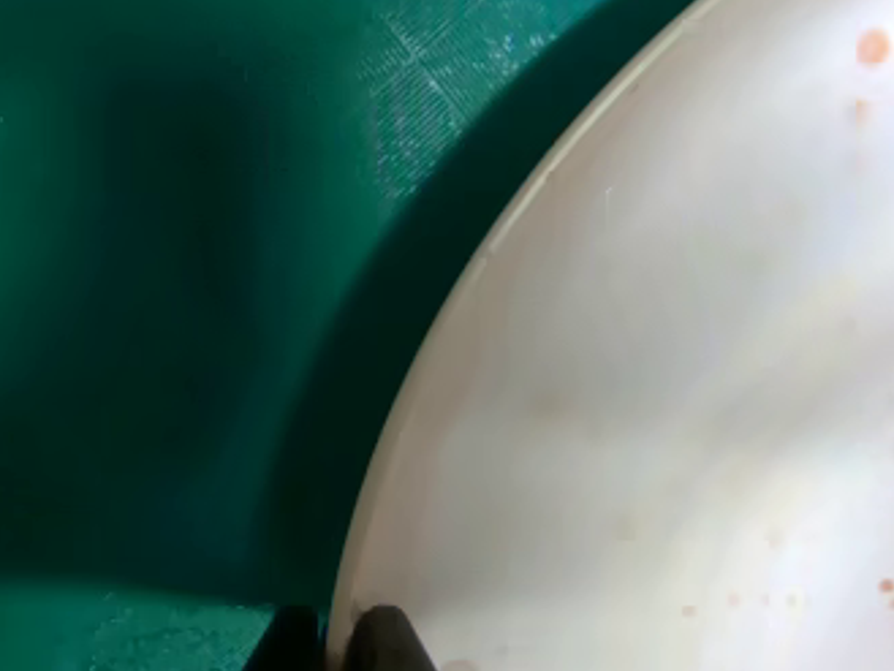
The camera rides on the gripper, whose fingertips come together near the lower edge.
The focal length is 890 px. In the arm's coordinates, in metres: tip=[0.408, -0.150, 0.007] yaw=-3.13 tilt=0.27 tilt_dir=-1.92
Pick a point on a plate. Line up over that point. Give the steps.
Plate: pixel (778, 525)
Where the gripper would land: (321, 603)
Error right in the image: about 0.054 m
Error up in the image: about 0.009 m
Image right, in the arm's axes = (cos(yaw), sin(yaw)) = (cos(-3.13), sin(-3.13)) = (-1.000, -0.012)
Image up, in the arm's axes = (-sin(yaw), cos(yaw)) = (0.012, -1.000)
Move = error right * image right + error up * image up = 0.054 * (-1.000, -0.012) + 0.009 * (0.012, -1.000) = (-0.054, -0.010) m
Target = tip + move = (0.408, -0.150) + (-0.054, -0.010) = (0.354, -0.160) m
Length of the move = sqrt((-0.054)^2 + (-0.010)^2) = 0.055 m
Lined up before moving (within 0.02 m)? 0.055 >= 0.02, so no
